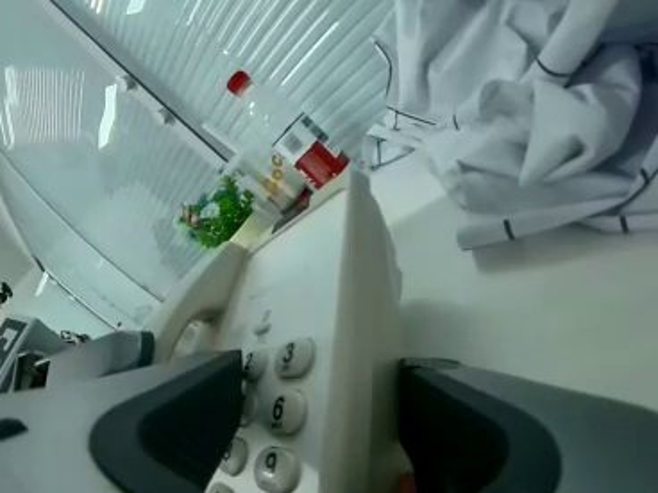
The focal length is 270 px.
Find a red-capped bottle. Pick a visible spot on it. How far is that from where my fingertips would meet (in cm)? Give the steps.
Where the fingertips would meet: pixel (299, 351), depth ≈ 10.7 cm
Red-capped bottle: pixel (292, 134), depth ≈ 32.5 cm
Forward = object depth − fingertip depth = 32.5 − 10.7 = 21.8 cm
Right of the fingertips ≈ -2.3 cm
Down from the fingertips ≈ -16.6 cm
Total distance = √(forward² + right² + down²) = √(21.8² + (-2.3)² + (-16.6)²) = 27.5 cm
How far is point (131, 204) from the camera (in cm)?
74.9
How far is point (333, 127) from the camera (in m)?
0.417
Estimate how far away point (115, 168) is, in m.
0.656
